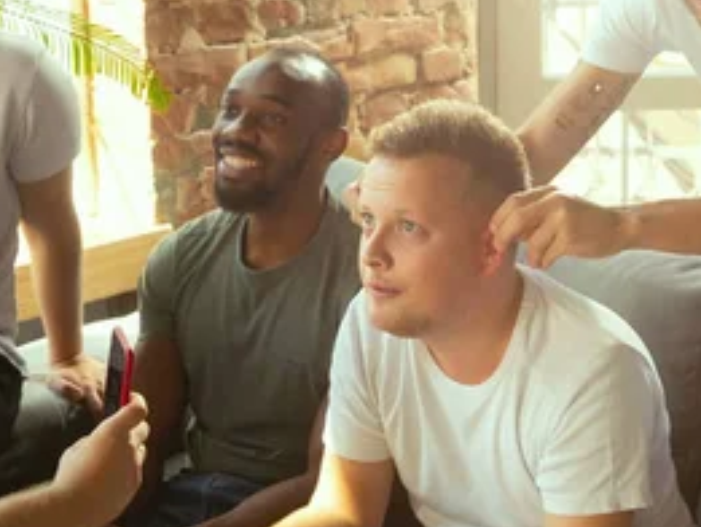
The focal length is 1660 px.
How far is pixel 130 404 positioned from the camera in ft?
6.43

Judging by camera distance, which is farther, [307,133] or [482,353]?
[307,133]

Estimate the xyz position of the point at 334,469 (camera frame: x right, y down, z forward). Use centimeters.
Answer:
(-2, 27, 217)

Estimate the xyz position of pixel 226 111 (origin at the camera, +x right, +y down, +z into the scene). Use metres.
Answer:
(-0.19, -0.24, 2.62)

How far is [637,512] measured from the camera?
6.67ft

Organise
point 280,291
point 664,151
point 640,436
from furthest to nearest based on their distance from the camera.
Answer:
point 664,151, point 280,291, point 640,436

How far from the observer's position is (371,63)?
4.00 meters

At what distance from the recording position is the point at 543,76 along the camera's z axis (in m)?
4.41

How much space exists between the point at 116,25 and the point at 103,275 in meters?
0.53

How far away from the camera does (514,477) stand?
6.58 ft

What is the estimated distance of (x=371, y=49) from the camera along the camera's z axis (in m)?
3.99

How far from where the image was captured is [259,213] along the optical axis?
2.59 m

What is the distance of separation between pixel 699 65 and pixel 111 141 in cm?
151

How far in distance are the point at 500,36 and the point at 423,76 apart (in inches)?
13.2

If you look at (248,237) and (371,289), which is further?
(248,237)

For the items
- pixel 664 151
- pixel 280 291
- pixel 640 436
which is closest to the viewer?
pixel 640 436

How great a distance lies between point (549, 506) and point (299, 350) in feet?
2.24

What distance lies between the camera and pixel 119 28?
354cm

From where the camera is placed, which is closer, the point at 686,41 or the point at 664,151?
the point at 686,41

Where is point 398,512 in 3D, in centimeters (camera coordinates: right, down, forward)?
(7, 35, 233)

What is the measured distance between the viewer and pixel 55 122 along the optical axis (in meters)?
2.70

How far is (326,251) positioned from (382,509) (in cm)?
50

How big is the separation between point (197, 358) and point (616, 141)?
2427mm
